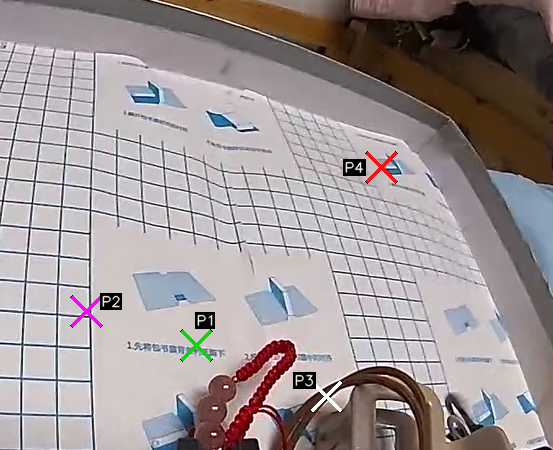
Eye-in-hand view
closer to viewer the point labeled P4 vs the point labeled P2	point labeled P2
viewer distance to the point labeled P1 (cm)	14.8
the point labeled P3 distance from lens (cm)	14.5
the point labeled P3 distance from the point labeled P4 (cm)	16.9
